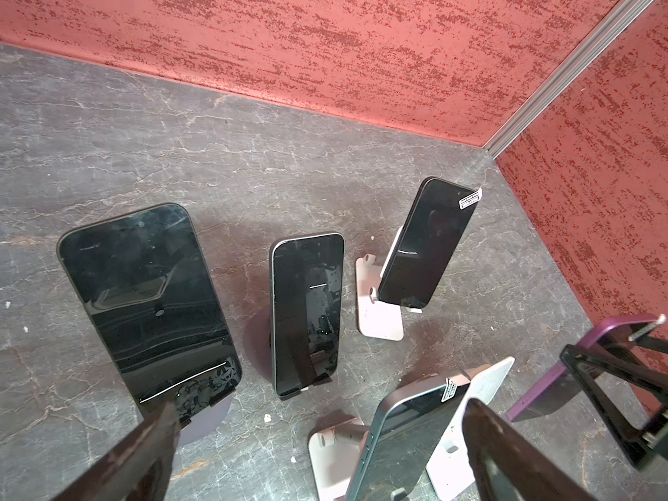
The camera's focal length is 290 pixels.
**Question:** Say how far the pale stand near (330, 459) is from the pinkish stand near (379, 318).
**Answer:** approx 164 mm

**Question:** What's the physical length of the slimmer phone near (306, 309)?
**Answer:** Around 146 mm long.

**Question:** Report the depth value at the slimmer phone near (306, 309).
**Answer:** The depth is 257 mm.

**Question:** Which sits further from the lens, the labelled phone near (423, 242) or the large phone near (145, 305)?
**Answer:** I'd go with the labelled phone.

